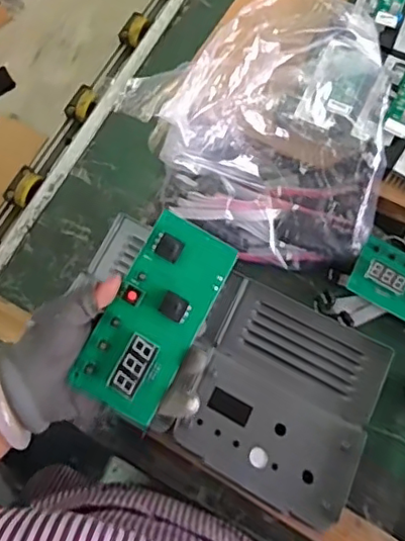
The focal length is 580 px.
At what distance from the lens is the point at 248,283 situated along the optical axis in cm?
61.3

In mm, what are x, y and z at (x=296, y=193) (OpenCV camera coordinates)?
(102, -88, 641)

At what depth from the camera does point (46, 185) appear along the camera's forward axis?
71.2 centimetres

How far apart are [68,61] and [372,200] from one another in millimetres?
522

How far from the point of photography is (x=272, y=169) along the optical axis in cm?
65.1

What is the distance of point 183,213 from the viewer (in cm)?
63.6

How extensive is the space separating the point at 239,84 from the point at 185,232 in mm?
211

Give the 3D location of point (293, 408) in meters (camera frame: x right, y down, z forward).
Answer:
(0.082, 0.119, 0.588)

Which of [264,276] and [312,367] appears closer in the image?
[312,367]

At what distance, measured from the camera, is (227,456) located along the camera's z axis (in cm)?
56.5

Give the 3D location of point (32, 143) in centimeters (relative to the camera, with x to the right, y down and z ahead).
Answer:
(-24.9, -18.7, 81.6)

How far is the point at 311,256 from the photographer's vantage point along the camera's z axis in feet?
2.154

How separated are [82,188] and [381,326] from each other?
0.373 metres

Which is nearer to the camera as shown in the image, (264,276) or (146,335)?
(146,335)

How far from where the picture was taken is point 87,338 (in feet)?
1.418

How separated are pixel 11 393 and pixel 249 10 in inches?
16.37

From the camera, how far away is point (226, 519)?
614mm

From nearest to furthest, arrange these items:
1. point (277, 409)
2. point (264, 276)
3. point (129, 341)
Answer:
1. point (129, 341)
2. point (277, 409)
3. point (264, 276)

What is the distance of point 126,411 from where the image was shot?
0.431 metres

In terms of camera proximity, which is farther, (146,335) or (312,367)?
(312,367)

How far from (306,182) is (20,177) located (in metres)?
0.369

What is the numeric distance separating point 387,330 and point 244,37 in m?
0.340

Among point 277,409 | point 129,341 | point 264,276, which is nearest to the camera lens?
point 129,341
